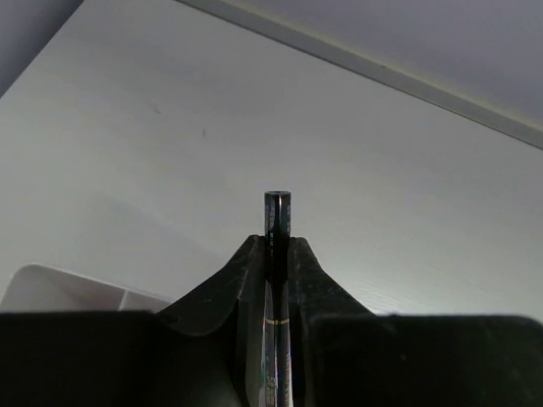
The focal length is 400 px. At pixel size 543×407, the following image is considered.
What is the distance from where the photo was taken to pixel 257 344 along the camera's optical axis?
95mm

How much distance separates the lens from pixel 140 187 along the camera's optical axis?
0.35m

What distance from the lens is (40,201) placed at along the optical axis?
1.108ft

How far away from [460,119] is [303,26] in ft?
0.66

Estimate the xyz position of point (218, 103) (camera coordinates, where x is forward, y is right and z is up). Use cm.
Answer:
(38.8, -5.1, 9.7)

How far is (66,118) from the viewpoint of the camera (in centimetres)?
36.7

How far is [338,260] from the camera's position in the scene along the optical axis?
0.34 m

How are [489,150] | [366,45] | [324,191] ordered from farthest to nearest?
[366,45], [489,150], [324,191]

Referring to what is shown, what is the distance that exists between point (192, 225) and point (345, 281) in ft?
0.46

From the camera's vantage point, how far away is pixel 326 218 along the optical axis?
35.6 centimetres

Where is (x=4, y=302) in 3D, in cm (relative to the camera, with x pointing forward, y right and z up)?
(18.7, -12.2, -4.5)

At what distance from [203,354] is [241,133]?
34.3cm

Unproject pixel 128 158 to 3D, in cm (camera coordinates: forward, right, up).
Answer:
(35.9, -12.6, 4.0)

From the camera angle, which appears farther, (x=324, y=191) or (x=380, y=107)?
(x=380, y=107)

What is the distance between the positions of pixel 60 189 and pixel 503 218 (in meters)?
0.40

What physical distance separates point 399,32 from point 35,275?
0.38 metres

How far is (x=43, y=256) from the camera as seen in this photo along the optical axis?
32.2 centimetres

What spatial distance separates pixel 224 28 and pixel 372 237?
265 mm

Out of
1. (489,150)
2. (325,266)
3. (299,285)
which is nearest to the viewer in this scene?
(299,285)

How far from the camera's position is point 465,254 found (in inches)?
13.98

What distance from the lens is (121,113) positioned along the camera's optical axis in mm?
374

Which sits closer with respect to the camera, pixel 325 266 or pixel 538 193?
pixel 325 266

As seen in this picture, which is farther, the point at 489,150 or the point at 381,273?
the point at 489,150
